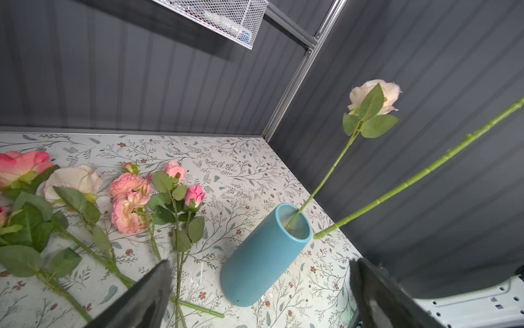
Question: Pushed sideways the long way to the frame's border, which border does the green flower stem at [355, 133] hit, right or left?
(A) right
(B) left
Answer: B

Question: If a reach ended at the green flower stem at [355, 133] instead of the blue vase at [270, 248], which way must the arm go to fix it, right or left?
(A) left
(B) right
Answer: A

